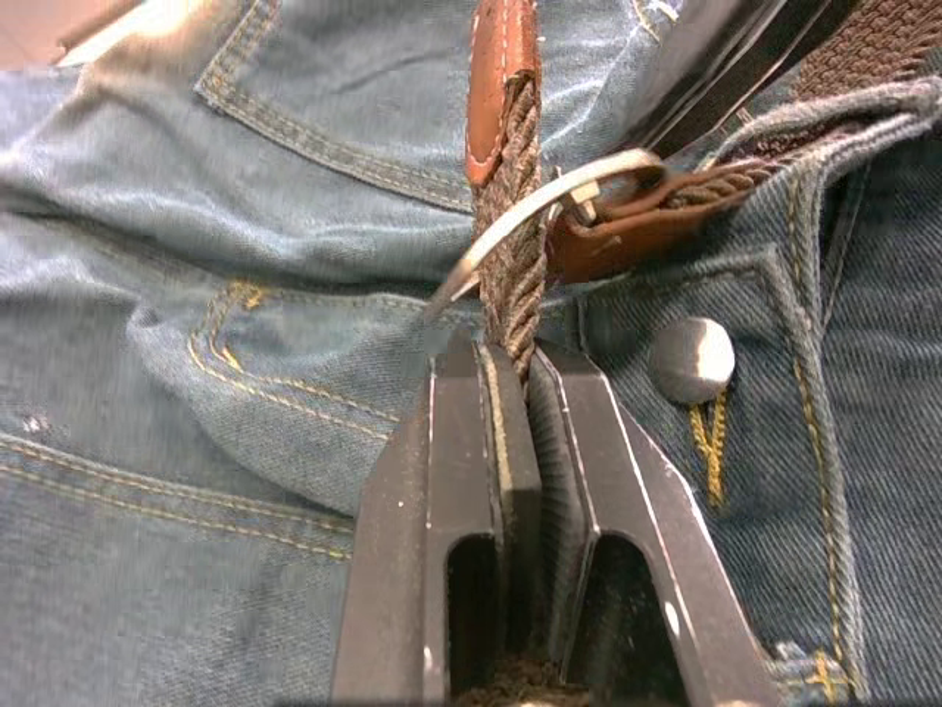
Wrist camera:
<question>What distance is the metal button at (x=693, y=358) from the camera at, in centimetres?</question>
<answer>9.2 centimetres</answer>
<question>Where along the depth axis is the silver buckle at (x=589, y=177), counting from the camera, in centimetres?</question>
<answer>8.8 centimetres</answer>
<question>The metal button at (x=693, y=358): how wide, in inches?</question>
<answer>0.6 inches</answer>
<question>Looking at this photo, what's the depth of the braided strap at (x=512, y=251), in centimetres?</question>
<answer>8.6 centimetres</answer>
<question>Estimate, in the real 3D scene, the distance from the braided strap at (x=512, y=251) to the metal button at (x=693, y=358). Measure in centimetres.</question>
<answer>3.4 centimetres</answer>
